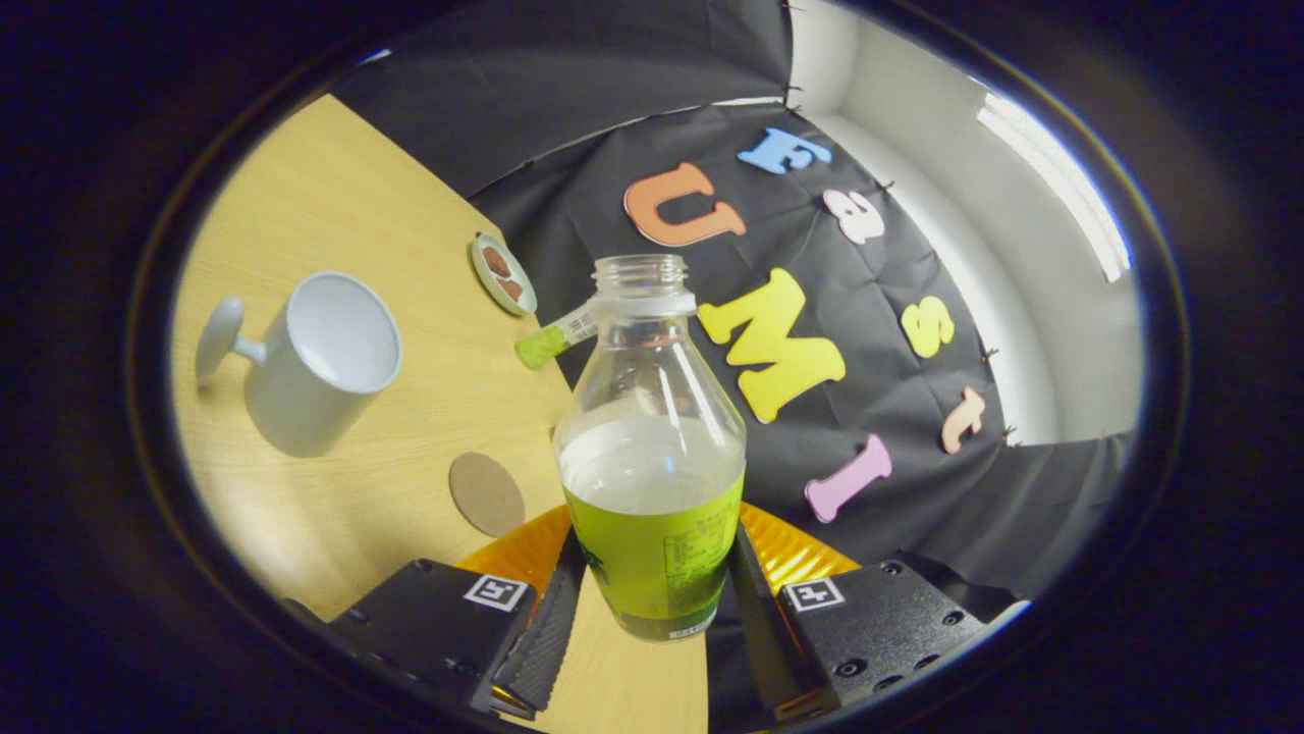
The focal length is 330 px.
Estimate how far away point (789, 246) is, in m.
0.793
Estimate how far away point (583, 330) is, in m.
0.546
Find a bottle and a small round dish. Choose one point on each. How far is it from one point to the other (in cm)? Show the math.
Bottle: at (649, 436), depth ≈ 9.4 cm
Small round dish: at (500, 271), depth ≈ 61.7 cm
Offset across the image ≈ 44.0 cm
Depth offset = 61.7 − 9.4 = 52.3 cm
Total distance = √(offset across the image² + depth offset²) = √(44.0² + 52.3²) = 68.3 cm
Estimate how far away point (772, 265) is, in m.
0.787
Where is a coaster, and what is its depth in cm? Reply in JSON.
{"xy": [486, 495], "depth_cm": 28.2}
